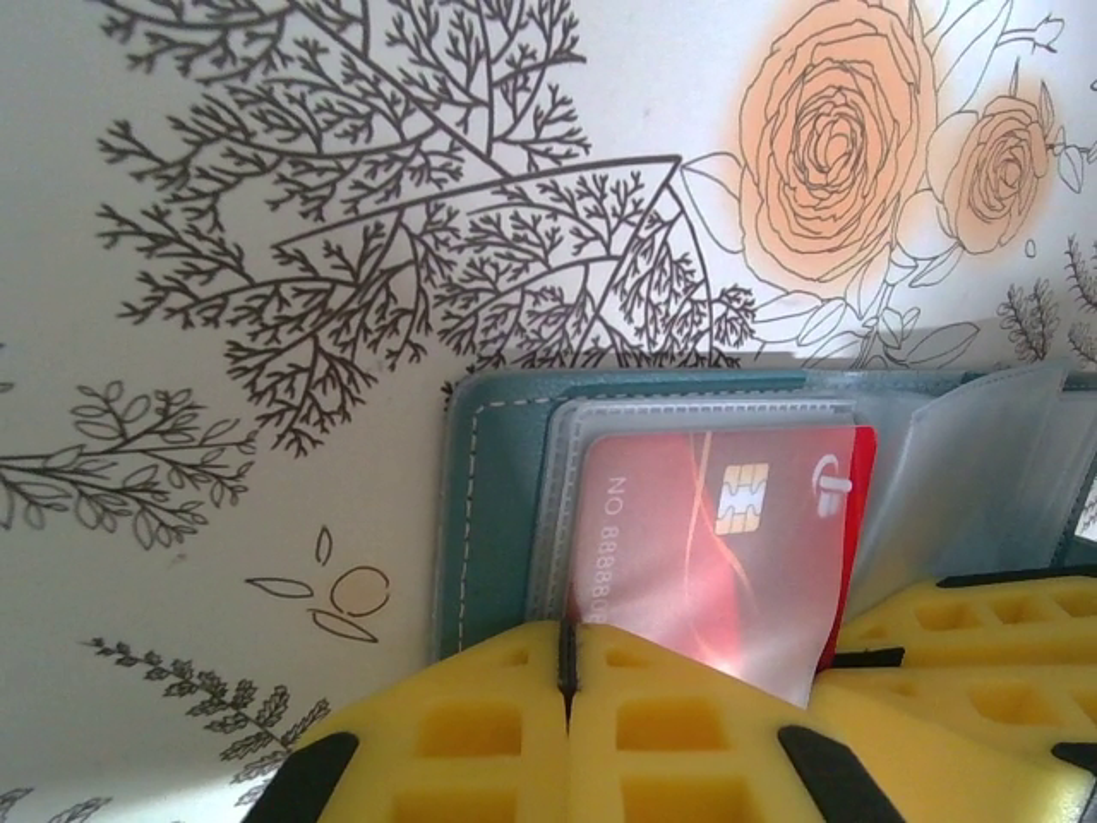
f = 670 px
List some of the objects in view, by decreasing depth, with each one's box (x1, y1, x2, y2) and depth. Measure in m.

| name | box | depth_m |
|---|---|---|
| red bank card | [569, 425, 876, 703] | 0.100 |
| teal card holder | [430, 370, 1094, 658] | 0.083 |

